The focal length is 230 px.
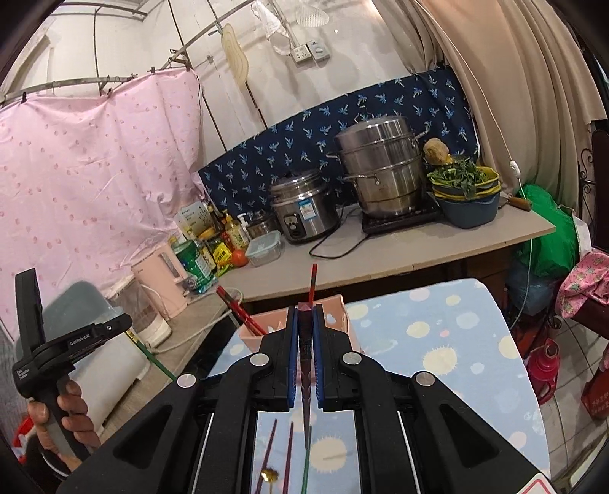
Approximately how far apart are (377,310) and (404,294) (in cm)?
7.6

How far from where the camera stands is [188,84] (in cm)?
95.6

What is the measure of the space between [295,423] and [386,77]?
1.34 meters

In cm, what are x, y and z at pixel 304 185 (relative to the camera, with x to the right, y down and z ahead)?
(-0.6, -26.7, 87.0)

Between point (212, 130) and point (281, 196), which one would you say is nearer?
point (281, 196)

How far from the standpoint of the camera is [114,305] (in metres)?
0.53

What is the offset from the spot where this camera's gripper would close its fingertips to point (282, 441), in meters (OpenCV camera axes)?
(-0.040, 0.274, 0.172)

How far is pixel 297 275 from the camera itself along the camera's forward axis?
0.74 metres

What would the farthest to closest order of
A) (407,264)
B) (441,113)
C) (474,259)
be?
(441,113) > (474,259) > (407,264)

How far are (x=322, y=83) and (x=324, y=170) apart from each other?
47.2 cm

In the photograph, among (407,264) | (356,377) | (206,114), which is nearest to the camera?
(356,377)

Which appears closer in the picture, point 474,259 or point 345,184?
point 474,259

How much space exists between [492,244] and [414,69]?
0.92 metres

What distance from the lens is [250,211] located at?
1.30 meters

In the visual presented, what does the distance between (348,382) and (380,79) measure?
1.26m

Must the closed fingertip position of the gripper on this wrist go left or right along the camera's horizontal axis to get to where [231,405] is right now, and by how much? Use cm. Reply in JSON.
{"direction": "left", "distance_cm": 2.1}

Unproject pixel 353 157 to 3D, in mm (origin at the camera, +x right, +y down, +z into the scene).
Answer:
(150, -310, 690)

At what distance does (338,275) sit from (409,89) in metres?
0.88

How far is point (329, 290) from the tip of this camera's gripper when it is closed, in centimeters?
54.6

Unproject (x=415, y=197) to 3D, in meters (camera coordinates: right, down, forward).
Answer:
(0.359, -0.192, 0.704)

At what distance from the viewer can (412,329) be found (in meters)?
0.42

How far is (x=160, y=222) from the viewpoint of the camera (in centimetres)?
97.0

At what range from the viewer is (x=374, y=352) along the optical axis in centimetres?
40.9

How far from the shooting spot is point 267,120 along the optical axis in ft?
3.60

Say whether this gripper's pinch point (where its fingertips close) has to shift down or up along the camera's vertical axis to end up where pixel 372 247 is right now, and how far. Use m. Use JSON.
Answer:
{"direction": "up", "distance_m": 0.061}

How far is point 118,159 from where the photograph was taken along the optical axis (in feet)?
2.40

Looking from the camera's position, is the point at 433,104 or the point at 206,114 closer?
the point at 433,104
